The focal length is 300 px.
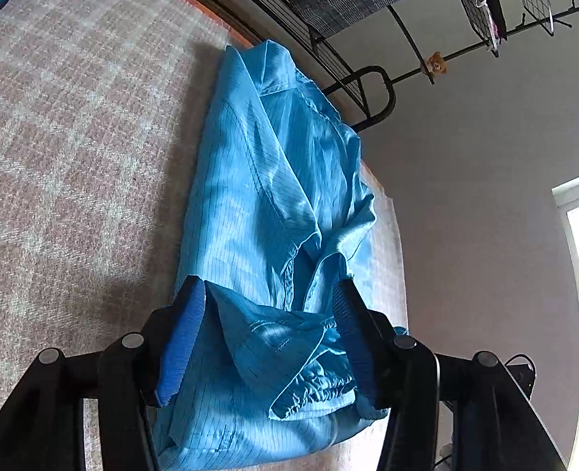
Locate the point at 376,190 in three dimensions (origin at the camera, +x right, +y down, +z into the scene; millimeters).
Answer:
(204, -102, 671)

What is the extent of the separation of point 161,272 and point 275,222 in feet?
0.39

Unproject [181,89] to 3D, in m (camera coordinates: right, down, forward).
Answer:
(-0.102, -0.137, 0.245)

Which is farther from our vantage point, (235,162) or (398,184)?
(398,184)

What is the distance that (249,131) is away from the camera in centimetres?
27.5

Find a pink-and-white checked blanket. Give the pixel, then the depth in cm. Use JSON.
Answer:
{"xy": [24, 144], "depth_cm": 12.6}

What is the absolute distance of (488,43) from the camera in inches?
30.13

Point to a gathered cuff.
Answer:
[314,381]

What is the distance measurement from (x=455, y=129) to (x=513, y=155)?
326mm

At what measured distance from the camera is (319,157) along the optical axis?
0.39 meters

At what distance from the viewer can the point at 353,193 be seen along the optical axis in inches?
17.91

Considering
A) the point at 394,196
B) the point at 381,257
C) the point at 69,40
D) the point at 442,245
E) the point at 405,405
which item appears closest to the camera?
the point at 405,405

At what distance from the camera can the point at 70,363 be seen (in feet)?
0.21

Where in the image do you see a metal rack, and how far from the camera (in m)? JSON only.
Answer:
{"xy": [419, 54], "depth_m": 0.862}

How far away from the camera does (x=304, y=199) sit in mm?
304

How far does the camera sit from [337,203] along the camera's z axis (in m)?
0.42

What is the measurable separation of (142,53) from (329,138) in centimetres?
31.7

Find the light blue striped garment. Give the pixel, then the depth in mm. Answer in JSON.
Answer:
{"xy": [261, 193], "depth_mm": 273}

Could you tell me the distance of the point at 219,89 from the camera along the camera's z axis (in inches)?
10.32

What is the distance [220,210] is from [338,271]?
0.17 meters

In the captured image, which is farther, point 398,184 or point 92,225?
point 398,184
